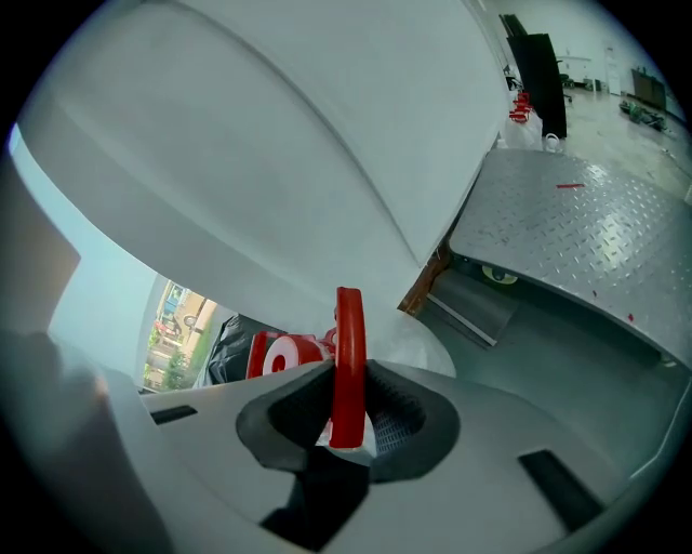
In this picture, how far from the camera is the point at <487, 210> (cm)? The point at <487, 210> sits about 43.8 cm away.
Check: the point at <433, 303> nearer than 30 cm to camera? No.
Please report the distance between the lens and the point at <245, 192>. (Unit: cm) I'd say 23.7 cm.
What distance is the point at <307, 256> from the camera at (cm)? Maybe 35.6 cm.
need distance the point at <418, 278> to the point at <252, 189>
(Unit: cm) Straight line: 57.3 cm.
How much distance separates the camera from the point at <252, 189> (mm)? 240 mm.
